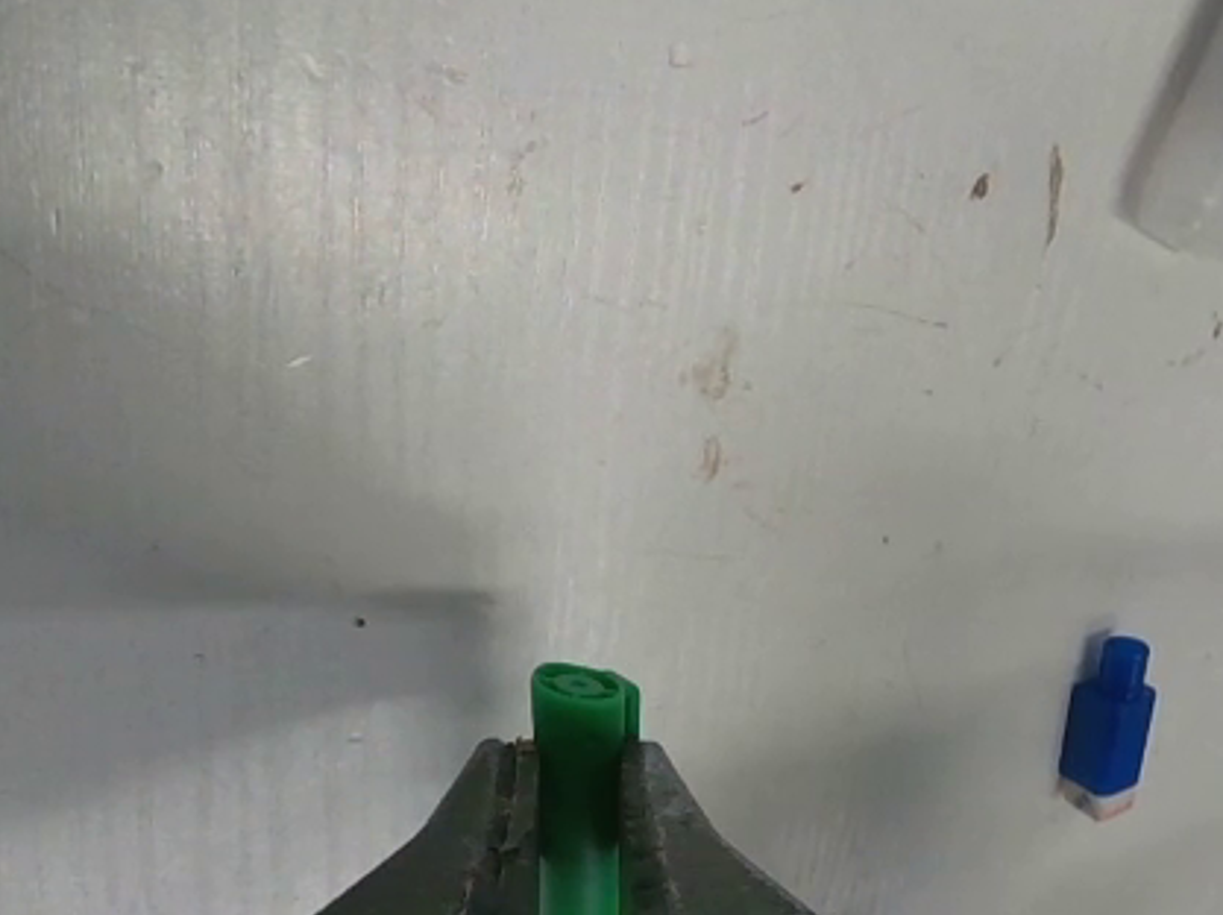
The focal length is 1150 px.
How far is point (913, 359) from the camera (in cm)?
18.4
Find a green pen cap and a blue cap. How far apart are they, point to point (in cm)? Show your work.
Green pen cap: pixel (585, 711), depth ≈ 13.7 cm
Blue cap: pixel (1113, 705), depth ≈ 23.4 cm
Offset across the image ≈ 10.8 cm
Depth offset = 23.4 − 13.7 = 9.7 cm
Distance = √(offset across the image² + depth offset²) = √(10.8² + 9.7²) = 14.5 cm
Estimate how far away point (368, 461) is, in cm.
14.7
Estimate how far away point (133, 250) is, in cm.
12.5
